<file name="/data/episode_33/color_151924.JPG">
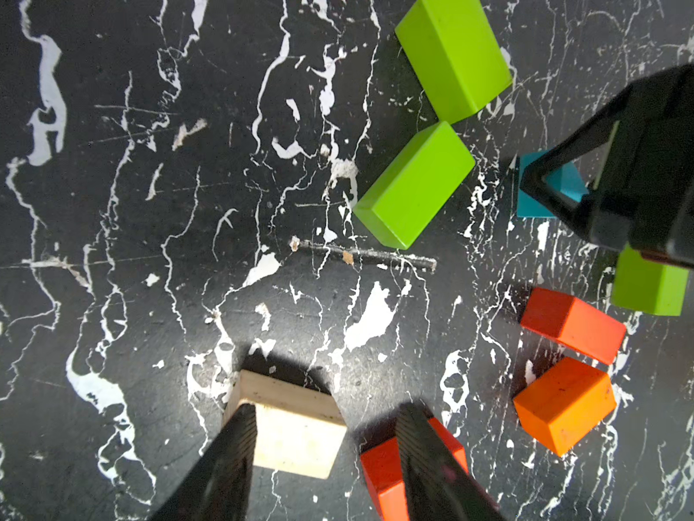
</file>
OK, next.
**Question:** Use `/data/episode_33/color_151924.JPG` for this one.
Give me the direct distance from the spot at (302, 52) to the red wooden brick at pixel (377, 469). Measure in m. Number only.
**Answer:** 0.23

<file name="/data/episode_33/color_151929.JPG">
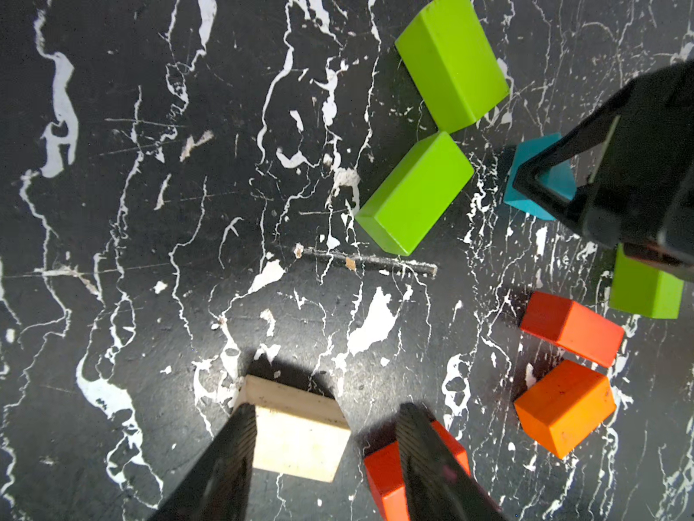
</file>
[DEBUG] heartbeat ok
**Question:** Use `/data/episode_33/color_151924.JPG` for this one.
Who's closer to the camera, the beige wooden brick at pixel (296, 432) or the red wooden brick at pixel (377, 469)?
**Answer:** beige wooden brick

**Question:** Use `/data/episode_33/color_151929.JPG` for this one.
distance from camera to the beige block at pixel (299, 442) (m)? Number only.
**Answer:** 0.15

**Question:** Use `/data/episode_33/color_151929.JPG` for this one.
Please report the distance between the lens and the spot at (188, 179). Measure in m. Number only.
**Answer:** 0.14

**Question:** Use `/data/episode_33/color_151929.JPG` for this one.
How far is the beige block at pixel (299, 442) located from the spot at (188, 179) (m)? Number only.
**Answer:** 0.14

